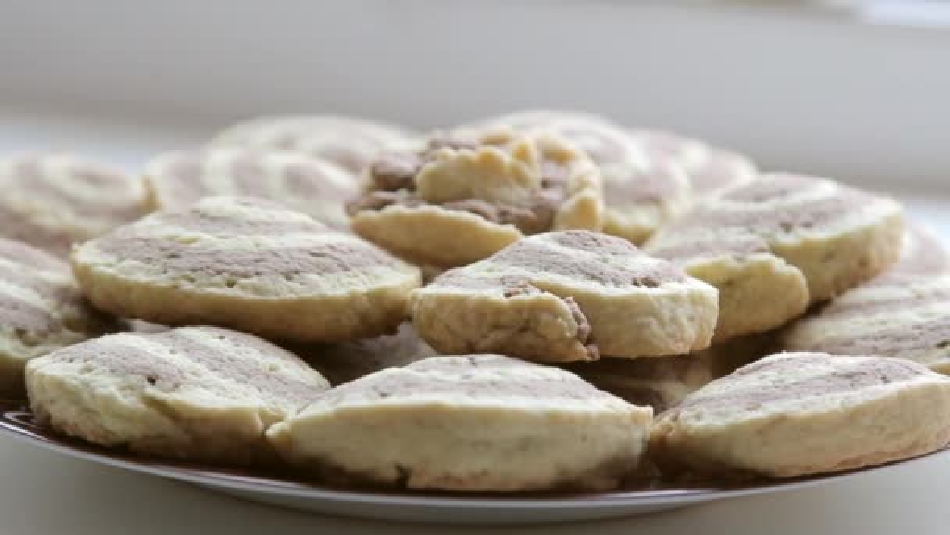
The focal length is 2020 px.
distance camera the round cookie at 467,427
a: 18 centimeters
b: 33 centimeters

b

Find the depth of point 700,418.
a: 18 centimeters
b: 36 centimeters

b

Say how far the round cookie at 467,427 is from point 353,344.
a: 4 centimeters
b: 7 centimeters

b

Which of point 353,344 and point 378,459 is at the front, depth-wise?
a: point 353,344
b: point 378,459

b

